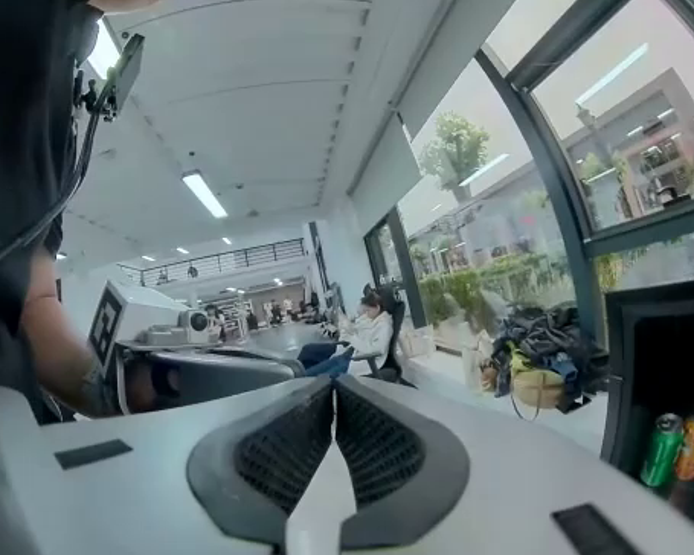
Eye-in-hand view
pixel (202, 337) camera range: 0.20 m
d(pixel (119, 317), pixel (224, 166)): 2.91 m
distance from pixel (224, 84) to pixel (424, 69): 1.52 m
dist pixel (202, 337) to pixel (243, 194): 3.47 m
